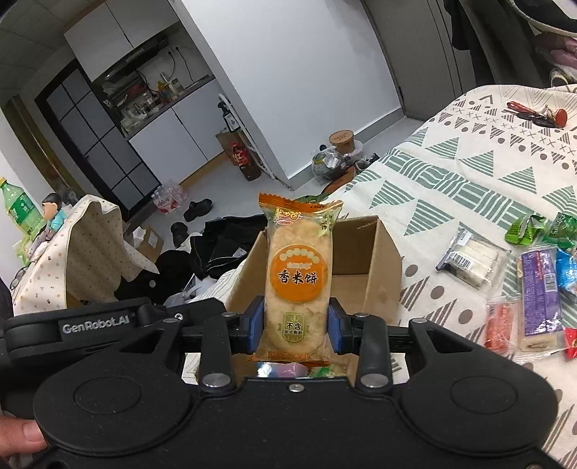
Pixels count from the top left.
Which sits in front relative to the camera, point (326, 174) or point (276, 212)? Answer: Point (276, 212).
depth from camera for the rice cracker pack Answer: Roughly 125 mm.
